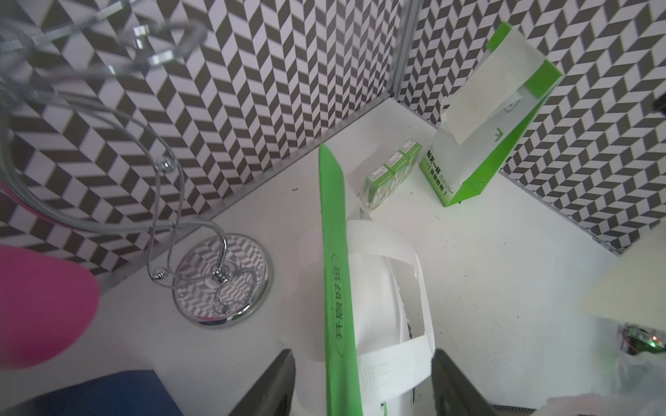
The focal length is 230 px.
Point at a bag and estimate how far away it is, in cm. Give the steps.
Pixel: (498, 101)
Opposite edges: (451, 98), (516, 142)
Apparent span = sqrt((516 - 451)**2 + (142 - 98)**2) = 78 px
True span ~ 12.1 cm
Depth = focal length * true span / apparent span = 230 * 12.1 / 78 = 35.7 cm
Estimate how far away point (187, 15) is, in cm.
25.8
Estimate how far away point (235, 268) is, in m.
0.388
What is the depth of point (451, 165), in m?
0.433
